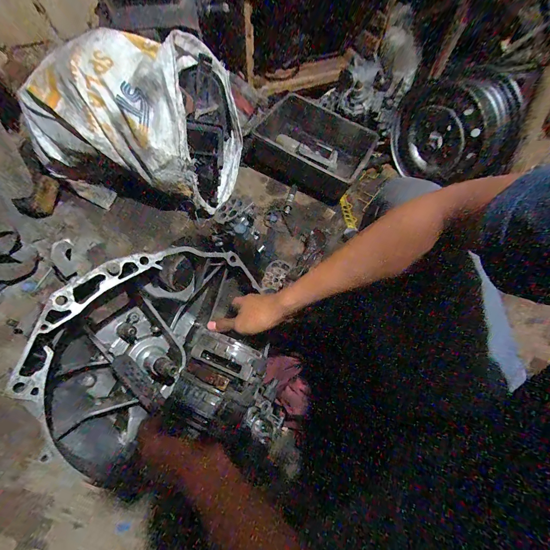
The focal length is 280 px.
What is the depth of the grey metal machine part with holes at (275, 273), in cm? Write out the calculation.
Edge pixels: (275, 259), (275, 292)
Actual span ≈ 10.5 cm
Span in the image = 292 - 259 = 33 px
Depth = focal length × actual span / span in the image = 280 × 10.5 / 33 = 89.1 cm
